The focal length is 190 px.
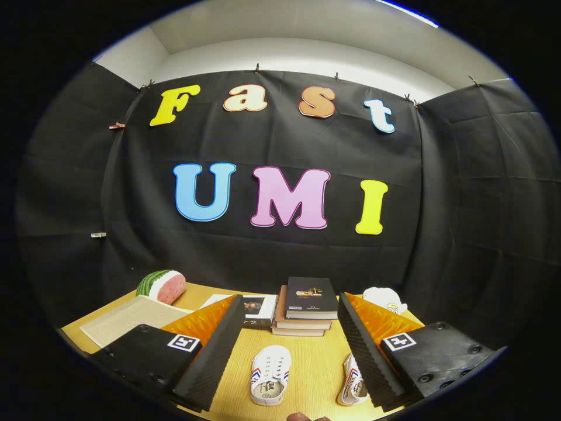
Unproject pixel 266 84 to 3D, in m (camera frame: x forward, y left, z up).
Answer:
(0.894, 0.103, 0.852)

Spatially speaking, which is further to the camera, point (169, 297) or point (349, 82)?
point (349, 82)

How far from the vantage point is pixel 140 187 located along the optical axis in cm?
87.4

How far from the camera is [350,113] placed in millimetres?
902

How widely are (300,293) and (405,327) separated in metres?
0.56

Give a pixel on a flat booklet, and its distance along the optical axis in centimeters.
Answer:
(258, 308), 54.9 centimeters

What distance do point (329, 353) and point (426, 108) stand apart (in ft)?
5.27

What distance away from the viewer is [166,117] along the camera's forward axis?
0.88m

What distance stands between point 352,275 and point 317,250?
0.26 metres

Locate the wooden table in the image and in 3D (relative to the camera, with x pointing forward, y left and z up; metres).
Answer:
(302,356), at (0.372, -0.049, -0.454)

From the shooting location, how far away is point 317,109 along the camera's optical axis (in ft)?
2.96

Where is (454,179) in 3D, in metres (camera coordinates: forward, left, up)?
(0.734, -0.970, 0.217)

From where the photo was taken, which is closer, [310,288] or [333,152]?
[310,288]

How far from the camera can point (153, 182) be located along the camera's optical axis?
0.90m

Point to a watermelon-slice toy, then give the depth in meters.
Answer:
[162, 285], 0.557 meters

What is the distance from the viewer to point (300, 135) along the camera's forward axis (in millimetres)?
901

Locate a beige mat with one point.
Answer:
(128, 319)

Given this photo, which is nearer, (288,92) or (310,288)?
(310,288)

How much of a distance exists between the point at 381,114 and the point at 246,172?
2.932 feet

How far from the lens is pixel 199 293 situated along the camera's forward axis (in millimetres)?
725

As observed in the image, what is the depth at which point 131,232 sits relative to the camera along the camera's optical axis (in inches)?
34.62
